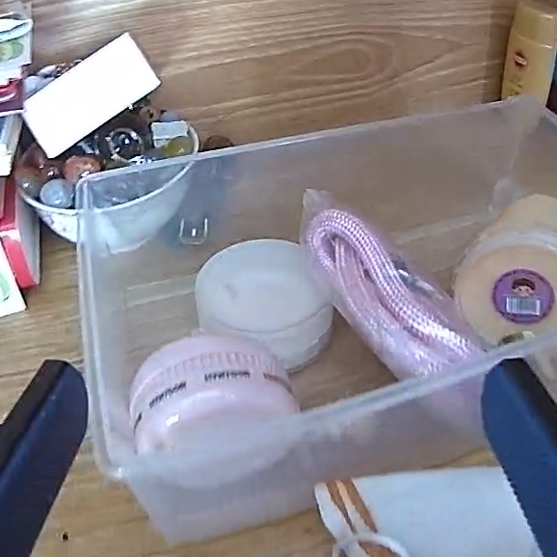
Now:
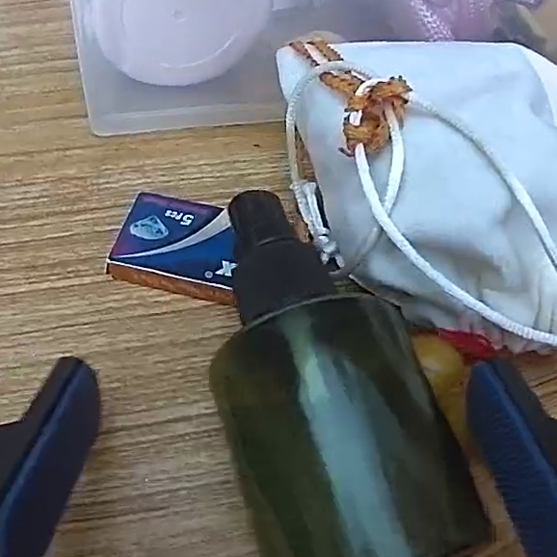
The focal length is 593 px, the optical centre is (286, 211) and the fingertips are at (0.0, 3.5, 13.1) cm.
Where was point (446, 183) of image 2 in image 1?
out of view
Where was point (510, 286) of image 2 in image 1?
out of view
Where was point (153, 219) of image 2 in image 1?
out of view
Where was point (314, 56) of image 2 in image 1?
[348, 508]
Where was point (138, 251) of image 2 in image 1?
out of view
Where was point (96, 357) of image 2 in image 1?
out of view
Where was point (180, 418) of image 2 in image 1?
out of view
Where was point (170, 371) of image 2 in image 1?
out of view
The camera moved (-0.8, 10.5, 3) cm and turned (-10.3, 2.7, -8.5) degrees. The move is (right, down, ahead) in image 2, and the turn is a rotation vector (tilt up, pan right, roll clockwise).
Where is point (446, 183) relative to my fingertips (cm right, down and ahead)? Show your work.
Match in image 1: out of view, so can't triangulate
Depth: about 11.9 cm
Right of the camera = (x - centre x) * depth / focal length = (446 - 286) * 11.9 / 593 = 3.2 cm
Down from the camera = (y - centre y) * depth / focal length = (183 - 211) * 11.9 / 593 = -0.6 cm
Offset = (right, down, depth) - fingertips = (3.2, -0.6, 11.9) - (0.0, 3.5, 13.1) = (3.2, -4.1, -1.2) cm
Between the fingers? no
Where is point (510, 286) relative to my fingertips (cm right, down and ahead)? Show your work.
Match in image 1: out of view, so can't triangulate
Depth: about 11.5 cm
Right of the camera: about 4.6 cm
Down from the camera: about 1.6 cm
Offset = (right, down, depth) - fingertips = (4.6, 1.6, 11.5) - (0.0, 3.5, 13.1) = (4.6, -1.9, -1.6) cm
Between the fingers? no
